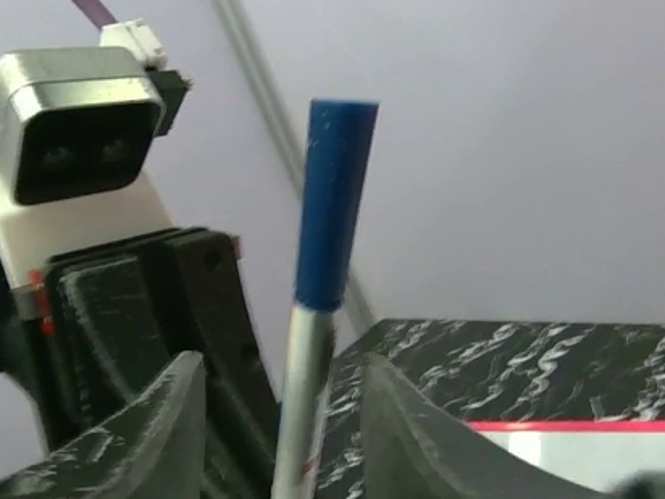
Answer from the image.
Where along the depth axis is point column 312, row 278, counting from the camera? Roughly 12.5 centimeters.
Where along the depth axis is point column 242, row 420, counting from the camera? Roughly 18.4 centimeters.
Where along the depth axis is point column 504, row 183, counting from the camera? Roughly 83.6 centimeters.
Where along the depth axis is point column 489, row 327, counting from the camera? Roughly 94.1 centimeters.
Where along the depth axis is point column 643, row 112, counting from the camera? Roughly 68.3 centimeters.
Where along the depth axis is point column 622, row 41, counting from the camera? Roughly 66.6 centimeters.
